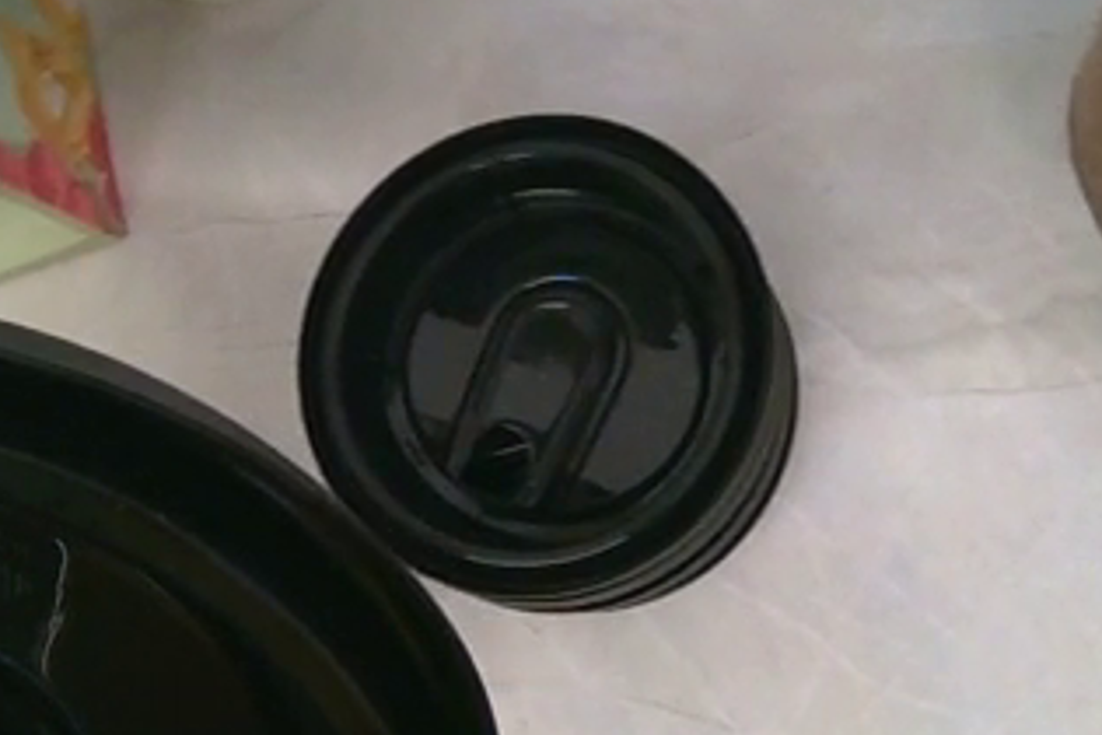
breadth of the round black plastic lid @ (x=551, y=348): 4 in.
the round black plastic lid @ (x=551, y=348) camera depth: 10 in.
